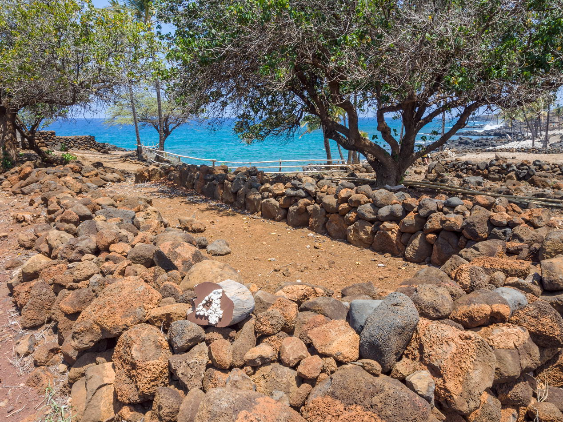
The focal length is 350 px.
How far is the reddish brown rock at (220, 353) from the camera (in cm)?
266.0
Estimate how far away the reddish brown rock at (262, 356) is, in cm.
260.9
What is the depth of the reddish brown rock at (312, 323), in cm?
286.1
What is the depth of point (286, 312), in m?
2.969
